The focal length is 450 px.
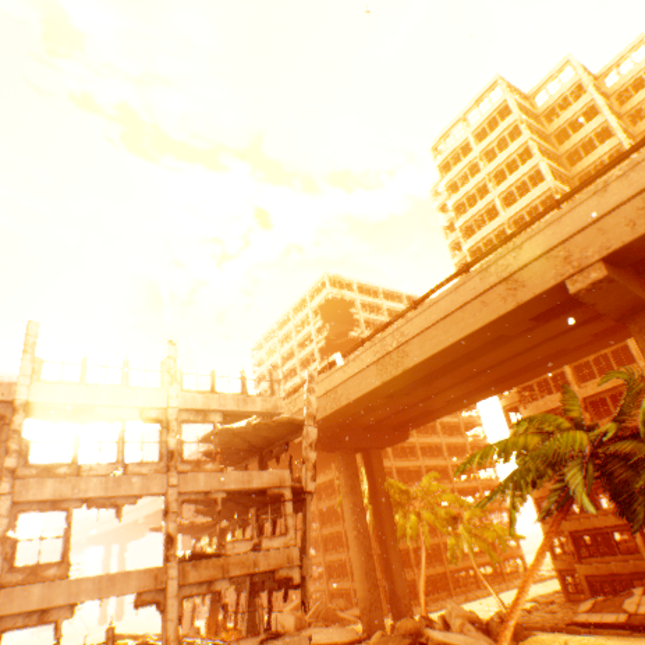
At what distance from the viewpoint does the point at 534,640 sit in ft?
80.0

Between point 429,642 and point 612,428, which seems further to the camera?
point 429,642

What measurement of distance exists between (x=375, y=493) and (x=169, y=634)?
24998mm

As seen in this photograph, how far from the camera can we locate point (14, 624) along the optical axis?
483 inches

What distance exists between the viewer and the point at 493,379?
32.7 meters

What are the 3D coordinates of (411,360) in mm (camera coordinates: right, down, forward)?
(5294, 2291, 26373)

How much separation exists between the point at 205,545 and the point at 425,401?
96.4 feet

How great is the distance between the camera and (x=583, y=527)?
3288 cm

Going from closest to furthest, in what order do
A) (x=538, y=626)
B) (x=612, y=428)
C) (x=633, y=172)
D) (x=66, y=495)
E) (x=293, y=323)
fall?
1. (x=612, y=428)
2. (x=66, y=495)
3. (x=633, y=172)
4. (x=538, y=626)
5. (x=293, y=323)

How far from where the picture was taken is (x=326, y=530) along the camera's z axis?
5450 cm

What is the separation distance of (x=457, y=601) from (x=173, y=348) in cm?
4378

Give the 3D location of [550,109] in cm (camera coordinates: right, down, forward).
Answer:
(2362, -2191, 4667)

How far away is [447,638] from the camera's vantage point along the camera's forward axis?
18516 mm

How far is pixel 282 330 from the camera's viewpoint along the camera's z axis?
237 feet

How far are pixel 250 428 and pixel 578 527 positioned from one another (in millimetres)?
27534

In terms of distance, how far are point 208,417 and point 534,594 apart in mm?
43001

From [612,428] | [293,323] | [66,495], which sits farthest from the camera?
[293,323]

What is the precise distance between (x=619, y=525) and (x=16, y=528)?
36123mm

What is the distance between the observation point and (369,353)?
2921cm

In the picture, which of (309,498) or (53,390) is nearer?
(53,390)

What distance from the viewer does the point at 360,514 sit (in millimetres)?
34726

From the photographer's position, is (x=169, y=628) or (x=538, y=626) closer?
(x=169, y=628)

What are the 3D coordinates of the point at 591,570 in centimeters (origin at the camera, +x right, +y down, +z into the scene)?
(1961, 1814, 3195)
